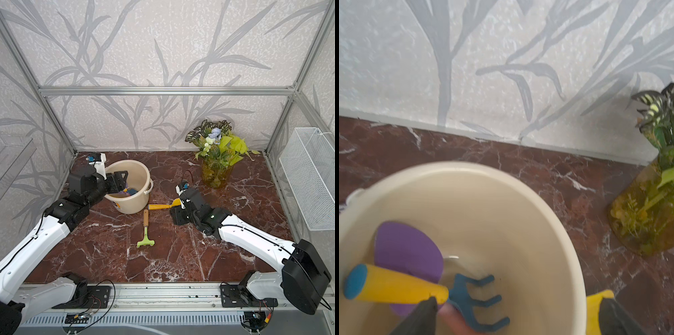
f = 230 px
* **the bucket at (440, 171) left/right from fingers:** left 7.7 centimeters
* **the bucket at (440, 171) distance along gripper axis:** 14.5 centimeters
